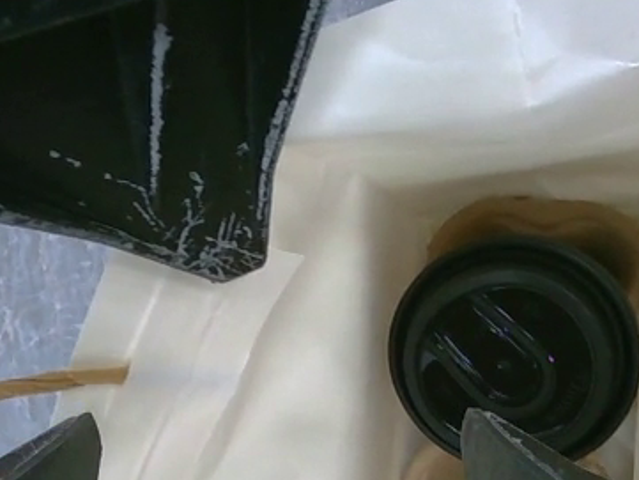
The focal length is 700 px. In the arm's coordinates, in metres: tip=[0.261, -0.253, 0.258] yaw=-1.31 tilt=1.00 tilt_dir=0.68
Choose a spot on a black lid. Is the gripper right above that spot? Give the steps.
Black lid: pixel (517, 328)
Where the gripper would land: (466, 393)
Offset right in the image ≈ 0.019 m
Offset up in the image ≈ 0.023 m
Image right, in the arm's axes = (cos(yaw), sin(yaw)) = (cos(-1.31), sin(-1.31)) = (0.258, -0.966)
Image up, in the arm's axes = (-sin(yaw), cos(yaw)) = (0.966, 0.258)
Move = offset right × image right + offset up × image up = 0.019 × (0.258, -0.966) + 0.023 × (0.966, 0.258) = (0.027, -0.012) m
Goal = tip + move = (0.261, -0.253) + (0.027, -0.012) = (0.288, -0.265) m
Length of the move = √(0.027² + (-0.012)²) = 0.030 m
Lined up (within 0.02 m)? 0.030 ≥ 0.02, so no
